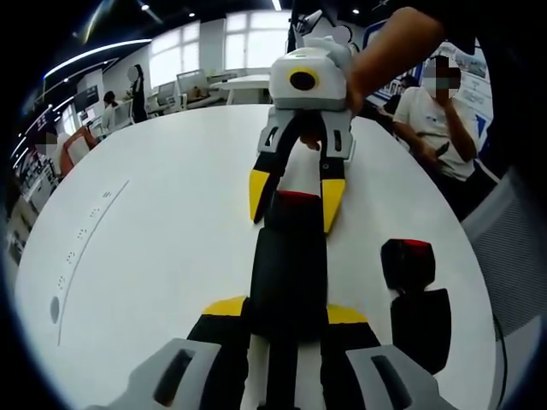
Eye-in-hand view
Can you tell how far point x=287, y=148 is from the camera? 19.0 cm
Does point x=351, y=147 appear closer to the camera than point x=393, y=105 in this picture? Yep
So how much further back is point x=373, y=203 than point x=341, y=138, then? 5.1 cm
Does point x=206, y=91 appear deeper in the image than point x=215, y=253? Yep
